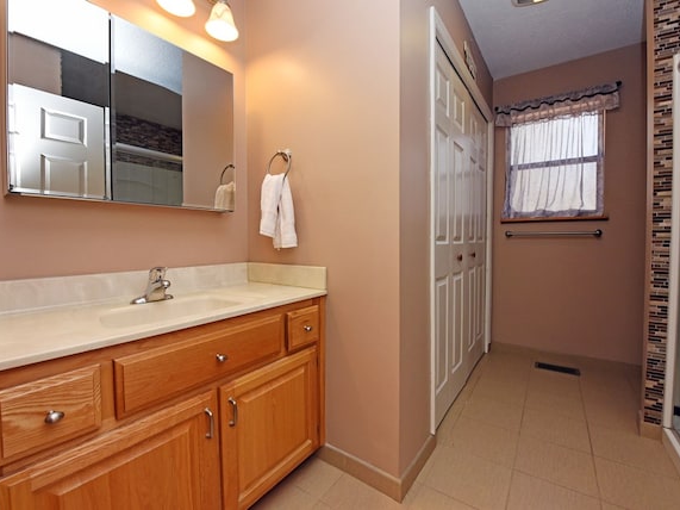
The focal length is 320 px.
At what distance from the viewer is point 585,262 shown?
258 cm

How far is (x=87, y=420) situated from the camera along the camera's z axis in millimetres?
729

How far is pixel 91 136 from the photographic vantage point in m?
1.17

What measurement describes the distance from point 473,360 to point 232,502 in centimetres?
200

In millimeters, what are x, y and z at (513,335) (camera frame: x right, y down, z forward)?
(1563, 721, 2888)

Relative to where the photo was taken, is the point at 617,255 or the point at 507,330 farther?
the point at 507,330

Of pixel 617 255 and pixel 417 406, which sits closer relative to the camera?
pixel 417 406

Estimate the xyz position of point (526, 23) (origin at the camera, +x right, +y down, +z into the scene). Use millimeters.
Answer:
(1246, -1545, 2140)

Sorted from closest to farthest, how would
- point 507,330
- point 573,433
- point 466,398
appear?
point 573,433
point 466,398
point 507,330

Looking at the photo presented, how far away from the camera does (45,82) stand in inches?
42.2

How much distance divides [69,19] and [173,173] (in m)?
0.59

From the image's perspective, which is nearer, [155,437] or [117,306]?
[155,437]

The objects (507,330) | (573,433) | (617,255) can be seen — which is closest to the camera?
(573,433)

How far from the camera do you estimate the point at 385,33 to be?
49.1 inches

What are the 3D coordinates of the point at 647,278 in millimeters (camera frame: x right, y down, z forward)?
(1569, 118, 1642)

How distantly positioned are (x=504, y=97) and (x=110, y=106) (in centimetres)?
300

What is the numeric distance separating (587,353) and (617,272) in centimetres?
68

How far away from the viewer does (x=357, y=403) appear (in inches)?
54.9

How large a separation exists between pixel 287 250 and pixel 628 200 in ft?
8.56

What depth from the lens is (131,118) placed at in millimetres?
1285

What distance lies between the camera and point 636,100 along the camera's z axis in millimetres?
2379

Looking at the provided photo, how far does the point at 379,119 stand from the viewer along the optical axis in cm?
128

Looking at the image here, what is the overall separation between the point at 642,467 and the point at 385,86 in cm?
200
